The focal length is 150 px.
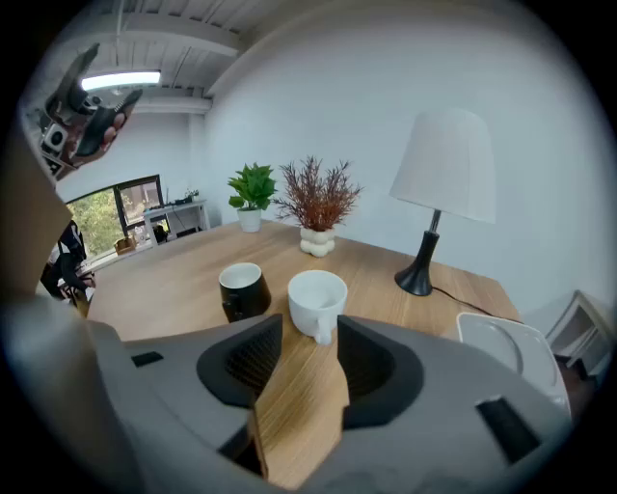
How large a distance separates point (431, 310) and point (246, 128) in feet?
7.350

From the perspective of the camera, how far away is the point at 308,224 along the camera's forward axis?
0.411m

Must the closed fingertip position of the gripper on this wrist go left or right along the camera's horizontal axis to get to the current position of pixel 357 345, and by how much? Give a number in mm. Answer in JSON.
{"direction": "right", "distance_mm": 38}

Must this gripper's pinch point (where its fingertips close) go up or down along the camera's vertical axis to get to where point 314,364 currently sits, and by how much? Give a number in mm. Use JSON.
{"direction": "down", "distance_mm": 106}

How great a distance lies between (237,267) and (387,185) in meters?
0.930

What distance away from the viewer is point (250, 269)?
0.250 m

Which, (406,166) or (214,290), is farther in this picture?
(214,290)

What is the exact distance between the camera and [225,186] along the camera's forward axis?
2208 millimetres

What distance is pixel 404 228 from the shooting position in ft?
2.652

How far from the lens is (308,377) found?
14.6 centimetres

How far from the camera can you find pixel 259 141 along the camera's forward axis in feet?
4.495

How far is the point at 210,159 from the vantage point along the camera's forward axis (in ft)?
7.454

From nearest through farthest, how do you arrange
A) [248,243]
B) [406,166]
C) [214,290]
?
[406,166], [214,290], [248,243]

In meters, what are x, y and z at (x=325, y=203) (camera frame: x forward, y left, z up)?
(0.361, -0.041, 0.109)

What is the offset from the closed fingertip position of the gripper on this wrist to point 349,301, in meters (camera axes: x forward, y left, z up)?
(0.168, -0.087, -0.059)

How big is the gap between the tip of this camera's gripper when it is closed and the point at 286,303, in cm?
17.4

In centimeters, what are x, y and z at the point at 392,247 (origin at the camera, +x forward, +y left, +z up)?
(90.0, -56.2, -1.2)

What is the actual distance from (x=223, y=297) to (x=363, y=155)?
104.6 cm

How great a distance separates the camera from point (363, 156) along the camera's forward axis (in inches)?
32.94

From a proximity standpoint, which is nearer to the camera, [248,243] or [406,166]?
[406,166]

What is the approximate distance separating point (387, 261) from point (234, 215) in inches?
99.32

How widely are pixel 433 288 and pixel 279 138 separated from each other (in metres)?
1.590

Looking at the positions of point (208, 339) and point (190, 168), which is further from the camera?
point (190, 168)

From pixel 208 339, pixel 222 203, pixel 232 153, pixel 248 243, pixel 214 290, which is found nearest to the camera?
pixel 208 339

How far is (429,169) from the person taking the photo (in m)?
0.172

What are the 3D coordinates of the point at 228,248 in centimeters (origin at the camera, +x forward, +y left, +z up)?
(47.4, 28.7, -1.0)

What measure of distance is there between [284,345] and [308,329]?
4.6cm
